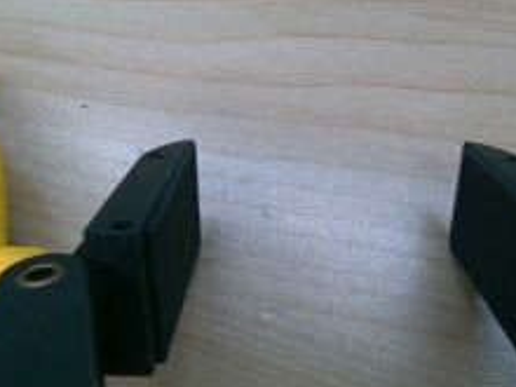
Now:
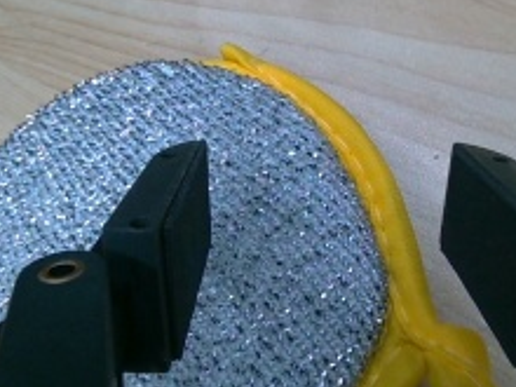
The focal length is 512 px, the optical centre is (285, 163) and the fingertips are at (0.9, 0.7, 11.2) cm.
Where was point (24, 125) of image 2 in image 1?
out of view
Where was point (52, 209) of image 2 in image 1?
out of view
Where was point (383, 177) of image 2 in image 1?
out of view
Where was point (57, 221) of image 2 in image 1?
out of view
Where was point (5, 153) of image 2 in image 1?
out of view
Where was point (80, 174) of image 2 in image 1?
out of view
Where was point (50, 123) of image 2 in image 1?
out of view
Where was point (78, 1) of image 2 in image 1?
out of view
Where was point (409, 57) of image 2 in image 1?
[62, 14]
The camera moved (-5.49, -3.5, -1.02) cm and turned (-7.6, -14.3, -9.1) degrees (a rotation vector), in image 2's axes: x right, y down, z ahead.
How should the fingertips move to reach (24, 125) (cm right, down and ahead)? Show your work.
In image 1: out of view, so can't triangulate
Depth ≈ 13.5 cm
Right of the camera = (x - centre x) × depth / focal length = (24 - 285) × 13.5 / 512 = -6.9 cm
Down from the camera = (y - centre y) × depth / focal length = (125 - 163) × 13.5 / 512 = -1.0 cm
Offset = (right, down, depth) - fingertips = (-6.9, -1.0, 13.5) - (0.9, 0.7, 11.2) = (-7.8, -1.7, 2.3) cm
Would closing now pinch that exact spot? no
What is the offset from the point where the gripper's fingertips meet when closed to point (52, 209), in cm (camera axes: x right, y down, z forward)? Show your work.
In image 1: out of view, so can't triangulate
Depth ≈ 12.3 cm
Right of the camera = (x - centre x) × depth / focal length = (52 - 285) × 12.3 / 512 = -5.6 cm
Down from the camera = (y - centre y) × depth / focal length = (209 - 163) × 12.3 / 512 = 1.1 cm
Offset = (right, down, depth) - fingertips = (-5.6, 1.1, 12.3) - (0.9, 0.7, 11.2) = (-6.5, 0.4, 1.1) cm
Would closing now pinch that exact spot? no
